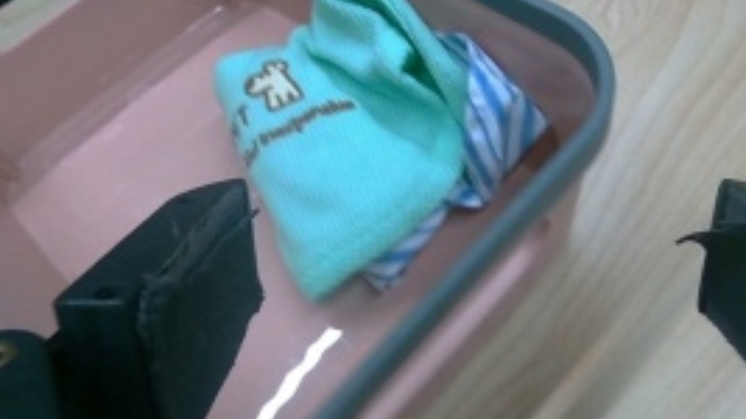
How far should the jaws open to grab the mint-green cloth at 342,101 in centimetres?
9.1
